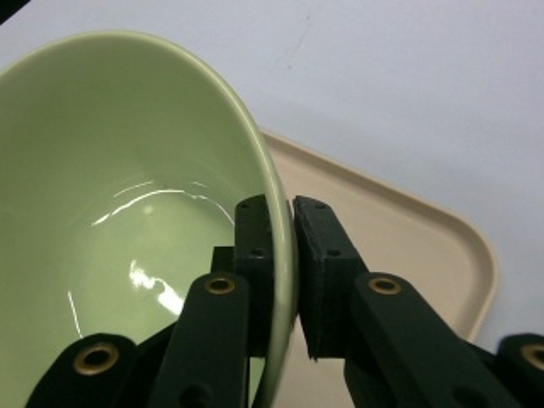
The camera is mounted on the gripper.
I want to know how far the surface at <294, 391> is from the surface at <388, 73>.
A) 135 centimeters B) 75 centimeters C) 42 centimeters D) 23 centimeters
D)
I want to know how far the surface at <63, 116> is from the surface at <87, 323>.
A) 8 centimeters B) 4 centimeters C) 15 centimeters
A)
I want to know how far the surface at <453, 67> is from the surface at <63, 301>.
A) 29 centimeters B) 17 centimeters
A)
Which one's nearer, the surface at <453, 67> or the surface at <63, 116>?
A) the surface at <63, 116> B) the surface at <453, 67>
A)
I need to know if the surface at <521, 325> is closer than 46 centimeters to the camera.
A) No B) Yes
B)
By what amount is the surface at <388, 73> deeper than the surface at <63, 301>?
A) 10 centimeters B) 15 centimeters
B)
